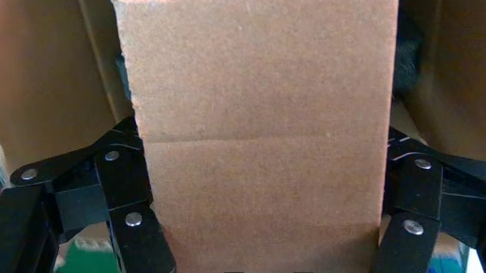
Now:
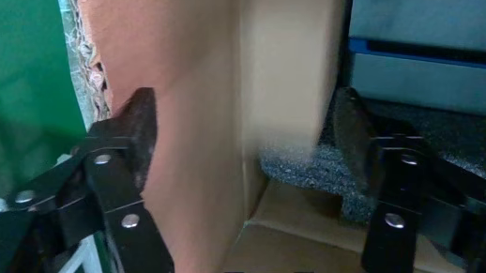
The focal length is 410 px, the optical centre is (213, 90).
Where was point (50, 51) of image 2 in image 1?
out of view
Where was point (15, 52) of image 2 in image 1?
out of view
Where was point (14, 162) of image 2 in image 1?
out of view
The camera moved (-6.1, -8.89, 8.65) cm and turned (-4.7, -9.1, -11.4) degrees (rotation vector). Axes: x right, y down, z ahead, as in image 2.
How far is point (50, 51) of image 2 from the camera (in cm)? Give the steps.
Match in image 1: out of view, so can't triangulate
Estimated depth ≈ 110.0 cm
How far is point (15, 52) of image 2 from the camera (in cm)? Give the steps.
Match in image 1: out of view, so can't triangulate
Estimated depth ≈ 114.3 cm
